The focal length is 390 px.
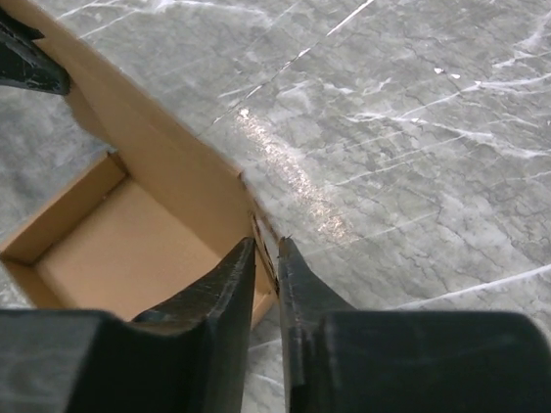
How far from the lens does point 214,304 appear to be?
84mm

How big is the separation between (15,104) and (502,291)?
350 mm

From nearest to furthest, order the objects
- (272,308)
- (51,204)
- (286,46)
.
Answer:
1. (272,308)
2. (51,204)
3. (286,46)

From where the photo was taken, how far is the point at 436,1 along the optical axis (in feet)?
0.79

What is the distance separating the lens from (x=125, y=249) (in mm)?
235

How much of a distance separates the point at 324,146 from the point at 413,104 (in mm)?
58

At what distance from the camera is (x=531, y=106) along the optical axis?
8.28 inches

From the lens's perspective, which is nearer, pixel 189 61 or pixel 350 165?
pixel 350 165

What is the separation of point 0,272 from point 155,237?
0.11 m

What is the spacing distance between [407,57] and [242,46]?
11.0 centimetres

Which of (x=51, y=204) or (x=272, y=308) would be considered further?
(x=51, y=204)

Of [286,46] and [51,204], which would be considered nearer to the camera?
[51,204]

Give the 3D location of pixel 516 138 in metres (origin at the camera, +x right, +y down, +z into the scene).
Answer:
(0.132, -0.037, 0.207)

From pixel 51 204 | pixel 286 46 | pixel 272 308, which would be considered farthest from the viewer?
pixel 286 46

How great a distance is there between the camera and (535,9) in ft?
0.74

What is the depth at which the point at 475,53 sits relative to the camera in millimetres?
226

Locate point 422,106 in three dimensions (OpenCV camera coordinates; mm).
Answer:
(86, -59, 224)

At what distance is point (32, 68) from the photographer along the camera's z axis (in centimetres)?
17.1

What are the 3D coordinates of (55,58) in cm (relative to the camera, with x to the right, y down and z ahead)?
(-9.8, -6.6, 16.9)

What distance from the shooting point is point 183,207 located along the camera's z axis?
21.6 centimetres

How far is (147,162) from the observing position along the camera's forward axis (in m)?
0.20

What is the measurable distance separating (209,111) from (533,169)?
0.633 ft

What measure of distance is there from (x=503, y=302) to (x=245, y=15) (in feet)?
0.79
